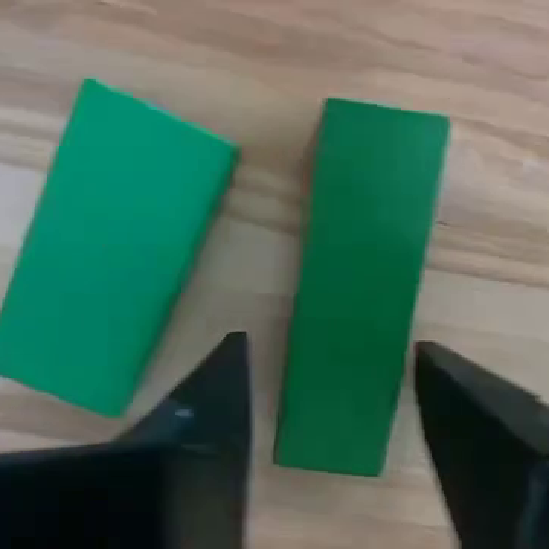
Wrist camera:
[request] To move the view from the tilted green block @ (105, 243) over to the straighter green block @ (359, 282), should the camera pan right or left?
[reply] right
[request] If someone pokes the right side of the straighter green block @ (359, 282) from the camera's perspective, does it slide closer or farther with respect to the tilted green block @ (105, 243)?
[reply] closer
